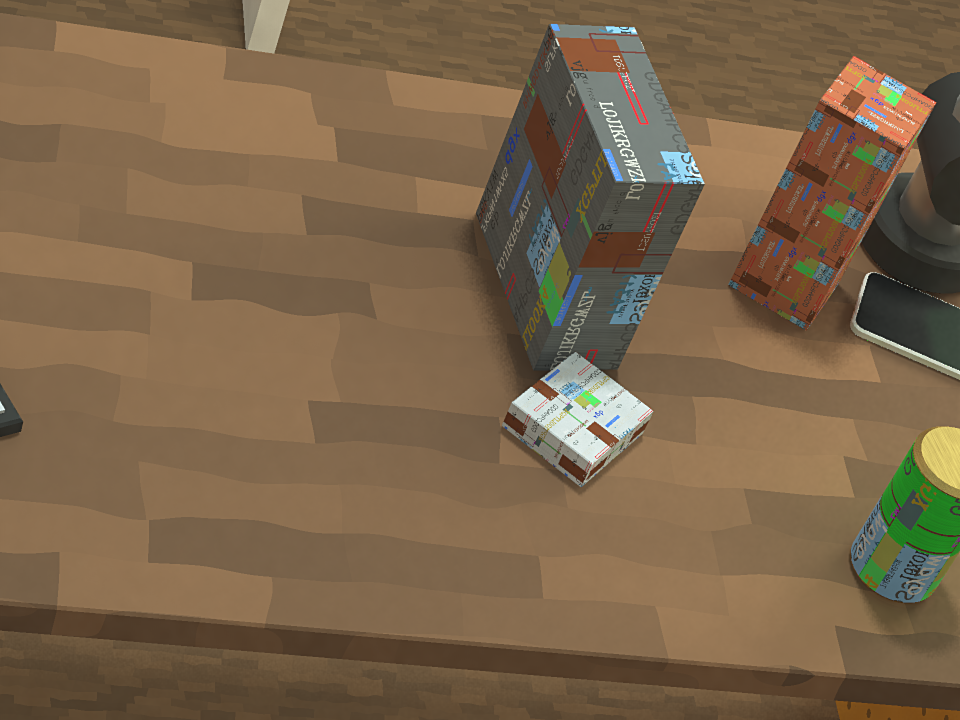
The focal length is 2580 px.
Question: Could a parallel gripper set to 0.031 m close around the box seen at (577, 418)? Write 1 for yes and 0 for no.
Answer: 0

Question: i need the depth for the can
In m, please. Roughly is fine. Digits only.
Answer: 1.8

